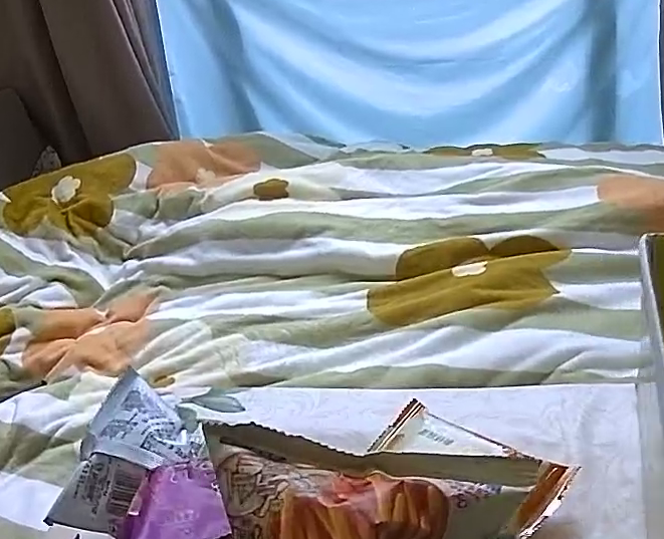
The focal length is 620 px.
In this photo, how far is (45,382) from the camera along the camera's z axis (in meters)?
0.907

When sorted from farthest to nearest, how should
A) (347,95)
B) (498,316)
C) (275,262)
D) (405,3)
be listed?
(347,95), (405,3), (275,262), (498,316)

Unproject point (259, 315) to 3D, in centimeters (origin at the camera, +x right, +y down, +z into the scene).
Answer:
(-10.6, 6.5, 90.8)

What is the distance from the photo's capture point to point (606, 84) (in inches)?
55.26

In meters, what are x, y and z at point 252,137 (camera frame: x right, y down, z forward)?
(-0.188, -0.315, 1.419)

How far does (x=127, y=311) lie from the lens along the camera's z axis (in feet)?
3.429

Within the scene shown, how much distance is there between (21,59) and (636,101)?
158.3cm

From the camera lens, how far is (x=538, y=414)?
1.304 ft

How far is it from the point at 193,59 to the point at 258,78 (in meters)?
0.197

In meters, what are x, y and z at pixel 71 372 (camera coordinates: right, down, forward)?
(-0.415, 0.138, 0.912)

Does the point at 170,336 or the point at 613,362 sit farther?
the point at 170,336

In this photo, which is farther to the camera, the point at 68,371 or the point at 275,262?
the point at 275,262

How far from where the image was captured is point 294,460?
19.8 cm

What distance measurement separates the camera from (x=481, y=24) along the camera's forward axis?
1417 mm

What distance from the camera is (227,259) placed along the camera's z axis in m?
1.053

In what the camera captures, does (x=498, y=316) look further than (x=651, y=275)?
Yes

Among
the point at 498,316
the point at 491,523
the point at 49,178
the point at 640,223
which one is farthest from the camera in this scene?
the point at 49,178

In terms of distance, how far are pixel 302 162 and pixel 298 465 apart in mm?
1248

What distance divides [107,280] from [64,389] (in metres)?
0.319

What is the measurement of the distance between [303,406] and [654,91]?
1.355 m

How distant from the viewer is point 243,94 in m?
1.648

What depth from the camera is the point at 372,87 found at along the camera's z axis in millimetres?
1563

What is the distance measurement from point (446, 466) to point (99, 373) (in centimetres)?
81.0
